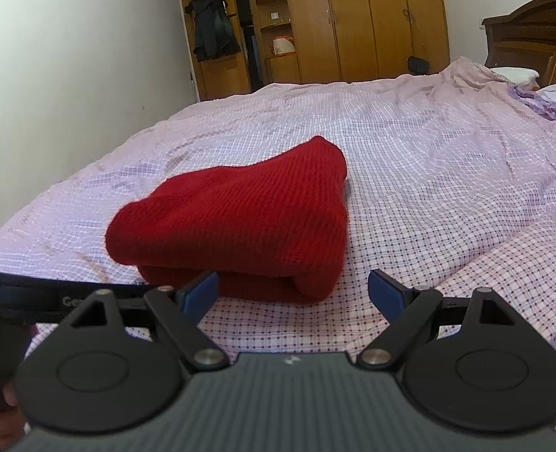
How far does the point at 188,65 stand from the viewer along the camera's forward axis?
3.053 m

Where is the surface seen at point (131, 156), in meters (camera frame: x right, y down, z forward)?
(-0.480, -0.219, 0.831)

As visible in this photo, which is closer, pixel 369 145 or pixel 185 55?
pixel 369 145

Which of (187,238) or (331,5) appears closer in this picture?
(187,238)

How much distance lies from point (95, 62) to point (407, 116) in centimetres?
243.6

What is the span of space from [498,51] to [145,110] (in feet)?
9.979

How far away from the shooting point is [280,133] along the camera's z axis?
681 mm

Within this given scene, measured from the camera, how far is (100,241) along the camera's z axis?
0.358 m

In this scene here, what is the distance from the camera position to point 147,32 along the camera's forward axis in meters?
2.279

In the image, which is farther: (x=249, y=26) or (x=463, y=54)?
(x=249, y=26)

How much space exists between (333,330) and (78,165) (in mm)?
2314

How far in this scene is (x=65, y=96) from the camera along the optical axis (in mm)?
1562

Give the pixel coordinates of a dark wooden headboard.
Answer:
(539, 33)

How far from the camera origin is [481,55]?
1.546m

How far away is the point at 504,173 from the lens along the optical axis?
0.337m

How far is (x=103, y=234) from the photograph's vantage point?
37.6 cm

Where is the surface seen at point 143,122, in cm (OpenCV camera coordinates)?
(-133.1, -98.9, 245.6)

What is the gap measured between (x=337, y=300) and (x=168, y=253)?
0.440ft
